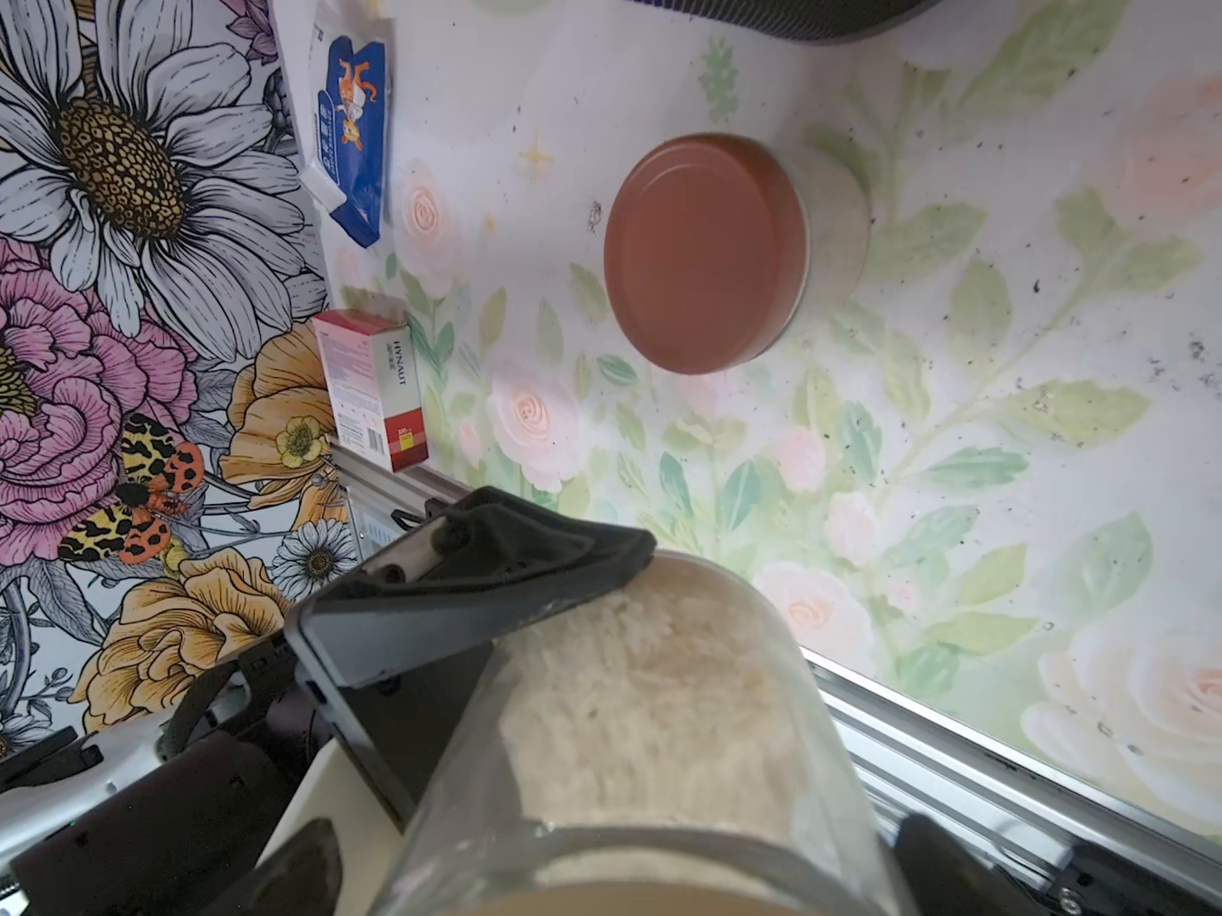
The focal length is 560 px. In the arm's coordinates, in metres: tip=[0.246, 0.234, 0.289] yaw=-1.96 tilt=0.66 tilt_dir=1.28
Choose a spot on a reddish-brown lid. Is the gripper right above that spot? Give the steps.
Reddish-brown lid: at (704, 267)
Going straight down, the gripper lands at: (954, 399)
Error right in the picture ≈ -0.082 m
Error up in the picture ≈ 0.063 m
Picture right, in the arm's axes = (cos(yaw), sin(yaw)) = (cos(-1.96), sin(-1.96)) = (-0.379, -0.925)
Picture up, in the arm's axes = (-sin(yaw), cos(yaw)) = (0.925, -0.379)
Move = error right × picture right + error up × picture up = -0.082 × (-0.379, -0.925) + 0.063 × (0.925, -0.379) = (0.089, 0.052) m
New position = tip + move = (0.246, 0.234) + (0.089, 0.052) = (0.335, 0.286) m
Distance to move = √(0.089² + 0.052²) = 0.103 m
Lined up (within 0.02 m)? 0.103 ≥ 0.02, so no
